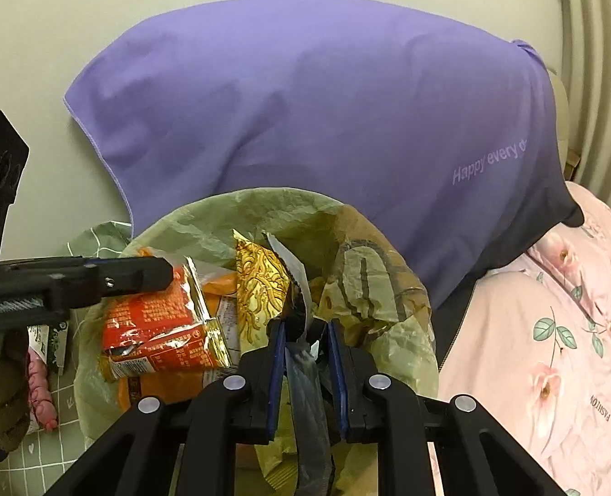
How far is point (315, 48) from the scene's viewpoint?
232 millimetres

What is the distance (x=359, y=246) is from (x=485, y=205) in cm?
41.9

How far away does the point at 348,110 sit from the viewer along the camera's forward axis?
10.20 inches

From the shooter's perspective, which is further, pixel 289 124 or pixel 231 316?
pixel 289 124

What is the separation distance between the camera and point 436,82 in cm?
29.9

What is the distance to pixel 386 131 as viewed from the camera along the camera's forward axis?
0.945 feet

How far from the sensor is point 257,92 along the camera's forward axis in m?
0.222

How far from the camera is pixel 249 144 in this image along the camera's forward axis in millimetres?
234

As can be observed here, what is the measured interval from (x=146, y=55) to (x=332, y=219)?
9.85 inches

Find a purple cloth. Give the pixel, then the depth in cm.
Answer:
(327, 126), 25.5 cm

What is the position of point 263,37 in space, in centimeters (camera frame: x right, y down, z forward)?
(-3.9, -20.8, 21.9)

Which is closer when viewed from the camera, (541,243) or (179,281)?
(179,281)

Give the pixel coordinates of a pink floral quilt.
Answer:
(577, 340)

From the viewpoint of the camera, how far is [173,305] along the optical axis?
0.130 metres

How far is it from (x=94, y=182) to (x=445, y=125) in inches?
18.97

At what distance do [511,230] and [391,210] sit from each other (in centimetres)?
42.2

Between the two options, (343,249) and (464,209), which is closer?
(343,249)

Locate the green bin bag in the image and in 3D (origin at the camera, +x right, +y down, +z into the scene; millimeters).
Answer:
[195,231], at (-82, -13, 198)

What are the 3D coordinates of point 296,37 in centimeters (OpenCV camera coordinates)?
(-0.8, -21.3, 22.6)

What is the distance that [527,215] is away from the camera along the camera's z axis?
557 mm
